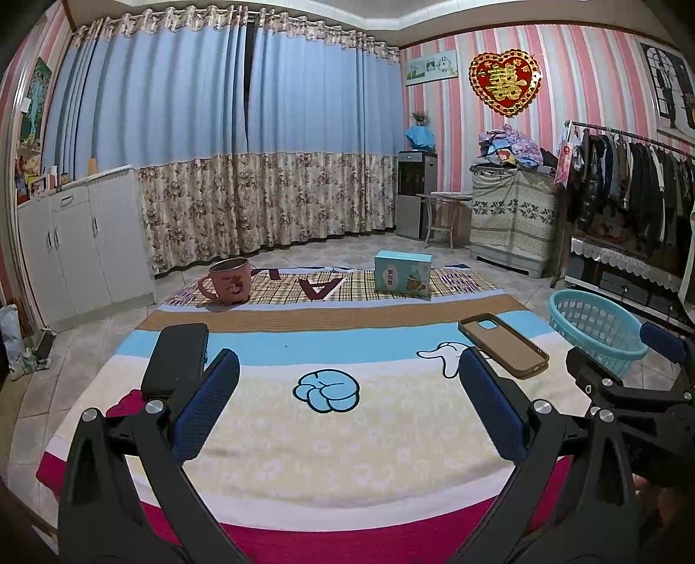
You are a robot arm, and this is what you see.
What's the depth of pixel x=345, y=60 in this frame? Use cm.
Looks like 229 centimetres.

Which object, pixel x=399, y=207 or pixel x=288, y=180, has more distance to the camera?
That's pixel x=399, y=207.

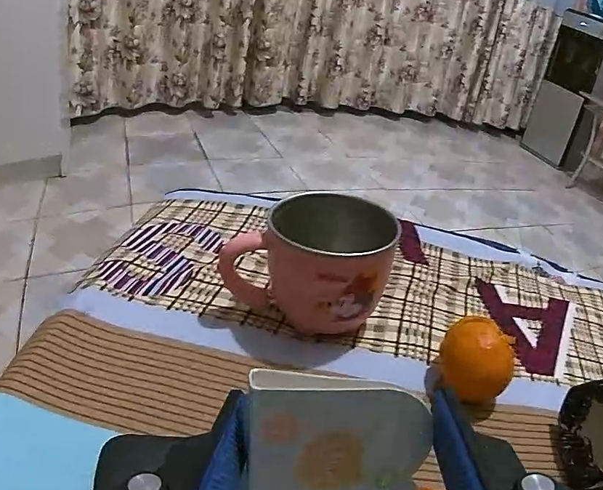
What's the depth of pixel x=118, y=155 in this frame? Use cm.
Looks like 163 centimetres.

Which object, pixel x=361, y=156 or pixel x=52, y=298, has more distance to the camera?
That's pixel x=361, y=156.

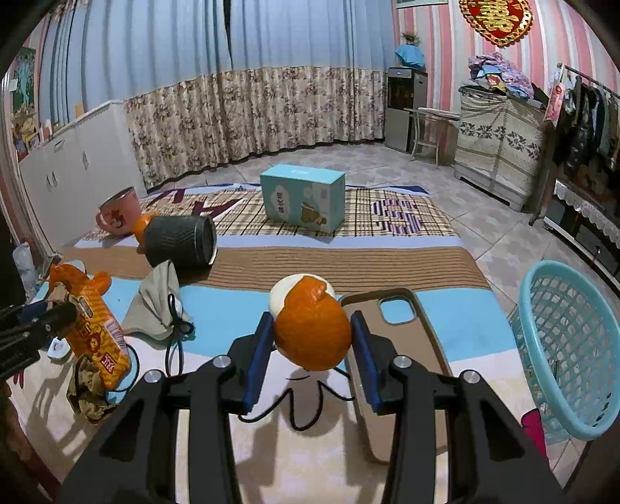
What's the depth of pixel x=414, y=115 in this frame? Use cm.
Looks like 207 centimetres.

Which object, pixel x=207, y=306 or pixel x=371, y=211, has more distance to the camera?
That's pixel x=371, y=211.

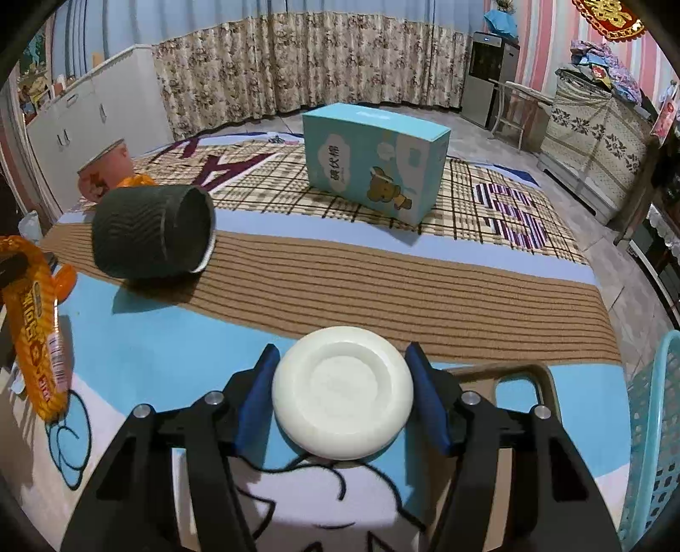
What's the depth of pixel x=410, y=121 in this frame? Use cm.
Looks like 16 centimetres.

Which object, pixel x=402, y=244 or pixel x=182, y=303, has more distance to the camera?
That's pixel x=402, y=244.

